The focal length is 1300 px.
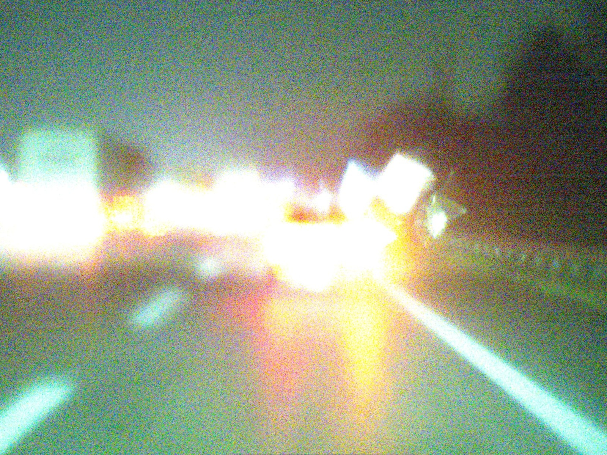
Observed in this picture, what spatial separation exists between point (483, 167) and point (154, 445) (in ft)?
192

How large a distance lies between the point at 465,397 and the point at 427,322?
23.4 ft

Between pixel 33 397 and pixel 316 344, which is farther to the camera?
pixel 316 344

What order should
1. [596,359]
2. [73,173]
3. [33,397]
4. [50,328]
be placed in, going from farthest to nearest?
[73,173] → [50,328] → [596,359] → [33,397]

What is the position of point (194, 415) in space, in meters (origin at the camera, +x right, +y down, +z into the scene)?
(-0.80, 1.37, 9.53)

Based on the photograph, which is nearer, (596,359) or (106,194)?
(596,359)

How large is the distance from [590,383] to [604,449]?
286 cm

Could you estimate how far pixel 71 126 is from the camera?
4256 cm

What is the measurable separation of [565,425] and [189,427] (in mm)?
2602

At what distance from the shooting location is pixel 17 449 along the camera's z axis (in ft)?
26.8

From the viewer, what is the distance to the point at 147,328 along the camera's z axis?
52.5 ft

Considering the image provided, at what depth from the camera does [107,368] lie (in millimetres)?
12164

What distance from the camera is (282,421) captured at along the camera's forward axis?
9.13 meters

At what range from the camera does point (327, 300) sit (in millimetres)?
19941

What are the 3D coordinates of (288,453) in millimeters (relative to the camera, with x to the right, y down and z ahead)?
(-92, 1405, 8124)

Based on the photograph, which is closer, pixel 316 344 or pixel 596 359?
pixel 596 359

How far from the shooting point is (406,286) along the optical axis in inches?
786

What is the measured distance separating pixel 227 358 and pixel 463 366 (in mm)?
2363

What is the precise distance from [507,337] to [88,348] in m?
4.79

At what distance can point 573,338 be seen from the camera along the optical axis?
587 inches

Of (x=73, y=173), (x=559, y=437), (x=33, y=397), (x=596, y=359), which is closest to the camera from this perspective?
(x=559, y=437)

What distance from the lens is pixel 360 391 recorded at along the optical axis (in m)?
10.5

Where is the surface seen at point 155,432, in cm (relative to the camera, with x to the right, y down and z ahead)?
(-98, 136, 865)
